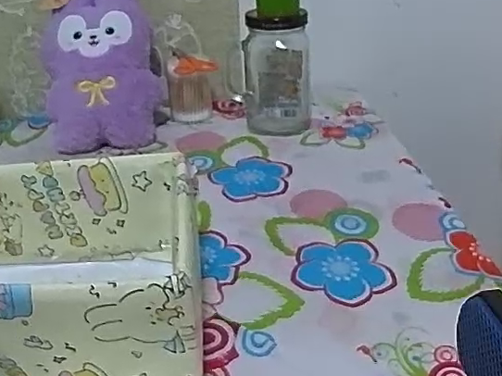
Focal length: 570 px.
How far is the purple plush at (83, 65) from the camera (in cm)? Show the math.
Physical span ≈ 12.3 cm
Endpoints: (48, 70), (149, 57)
Apparent span = √((149 − 48)² + (70 − 57)²) = 102 px
Distance = focal length × physical span ÷ apparent span = 570 × 12.3 ÷ 102 = 68.7 cm
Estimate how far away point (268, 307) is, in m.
0.40
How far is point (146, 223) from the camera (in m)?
0.43
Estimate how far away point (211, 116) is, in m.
0.73
